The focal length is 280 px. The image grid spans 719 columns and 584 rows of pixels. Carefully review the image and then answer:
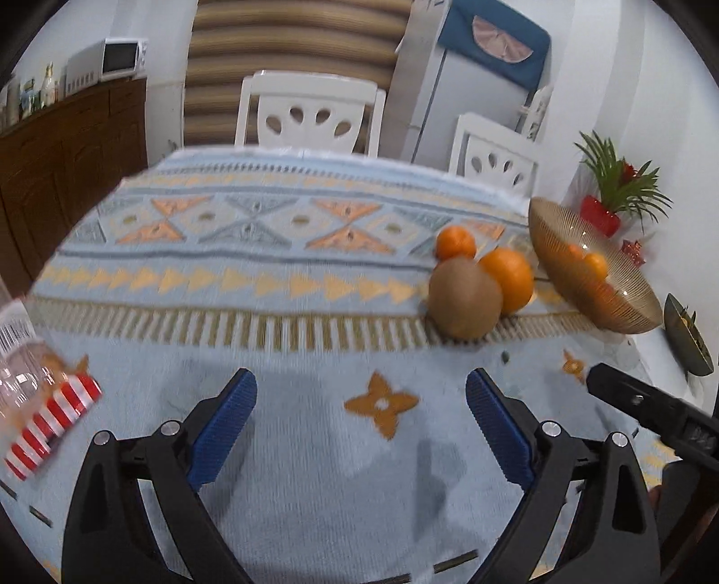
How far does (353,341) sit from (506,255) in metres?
0.148

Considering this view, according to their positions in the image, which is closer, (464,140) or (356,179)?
(356,179)

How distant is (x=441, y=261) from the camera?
276 mm

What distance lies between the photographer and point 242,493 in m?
0.099

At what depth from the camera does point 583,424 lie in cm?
15.9

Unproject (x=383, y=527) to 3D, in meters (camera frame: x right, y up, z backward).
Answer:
(0.011, -0.113, -0.100)

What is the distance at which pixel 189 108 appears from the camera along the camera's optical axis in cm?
120.7

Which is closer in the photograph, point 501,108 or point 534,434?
point 534,434

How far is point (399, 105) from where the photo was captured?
3.738ft

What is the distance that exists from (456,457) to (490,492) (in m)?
0.033

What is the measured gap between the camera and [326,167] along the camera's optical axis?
407 mm

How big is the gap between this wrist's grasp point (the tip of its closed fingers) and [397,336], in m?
0.068

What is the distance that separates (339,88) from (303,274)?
603 millimetres

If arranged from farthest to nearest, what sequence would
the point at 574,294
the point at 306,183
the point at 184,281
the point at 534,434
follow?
the point at 306,183 > the point at 574,294 > the point at 184,281 > the point at 534,434

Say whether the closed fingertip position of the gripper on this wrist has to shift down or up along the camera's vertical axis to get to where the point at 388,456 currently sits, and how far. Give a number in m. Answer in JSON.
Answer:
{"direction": "down", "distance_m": 0.051}

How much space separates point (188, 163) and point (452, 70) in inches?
42.97

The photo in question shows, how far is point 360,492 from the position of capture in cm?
11.3

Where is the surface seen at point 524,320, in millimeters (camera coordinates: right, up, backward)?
(160, -24, -237)

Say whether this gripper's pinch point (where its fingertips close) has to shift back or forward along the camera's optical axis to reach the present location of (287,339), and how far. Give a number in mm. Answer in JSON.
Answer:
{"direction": "forward", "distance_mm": 40}

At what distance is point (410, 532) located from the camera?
100mm

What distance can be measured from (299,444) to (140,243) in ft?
0.744

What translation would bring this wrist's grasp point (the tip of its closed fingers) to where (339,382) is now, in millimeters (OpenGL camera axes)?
(-12, -16, -28)

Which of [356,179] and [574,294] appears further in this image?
[356,179]

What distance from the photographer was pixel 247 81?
1.578 ft

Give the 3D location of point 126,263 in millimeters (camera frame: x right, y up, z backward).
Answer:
(-204, 28, -177)

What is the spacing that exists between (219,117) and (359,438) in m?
1.899

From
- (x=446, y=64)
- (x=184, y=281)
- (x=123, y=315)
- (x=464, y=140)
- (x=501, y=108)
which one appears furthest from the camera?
(x=501, y=108)
